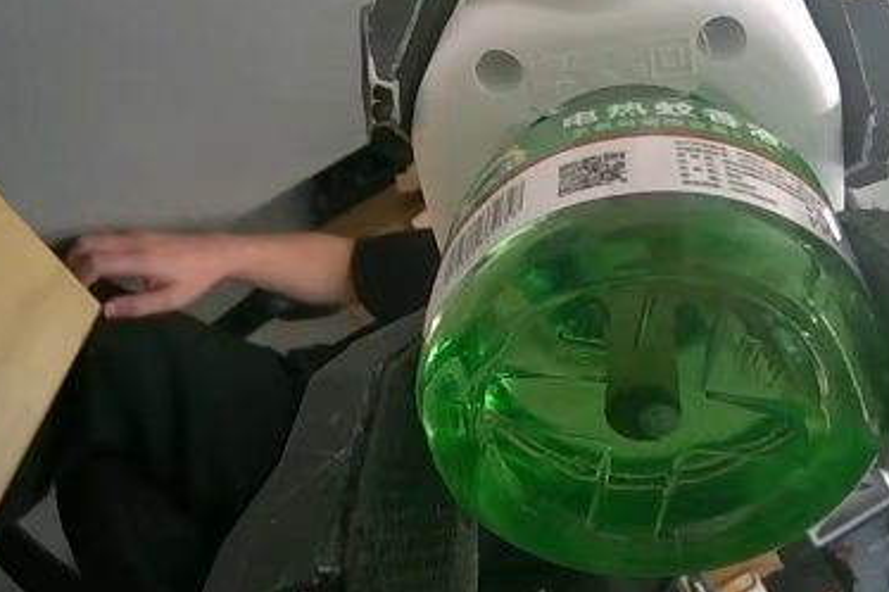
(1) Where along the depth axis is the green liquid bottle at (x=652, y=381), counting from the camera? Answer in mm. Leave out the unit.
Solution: 84
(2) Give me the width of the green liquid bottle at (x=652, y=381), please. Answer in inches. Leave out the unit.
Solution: 1.5
